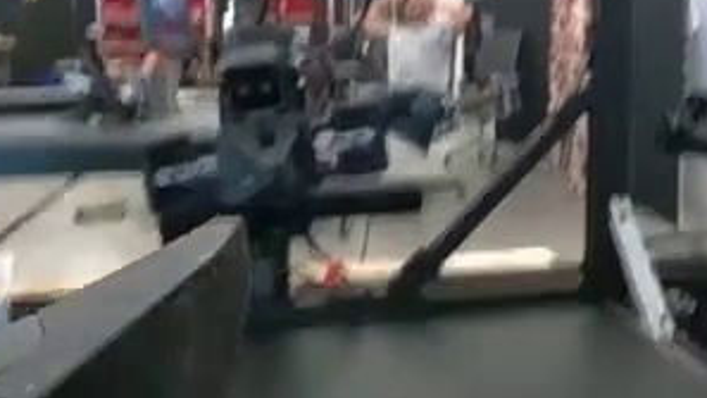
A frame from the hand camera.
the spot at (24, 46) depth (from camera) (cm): 568.5
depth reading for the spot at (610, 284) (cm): 82.7
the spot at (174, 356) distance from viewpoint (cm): 8.6
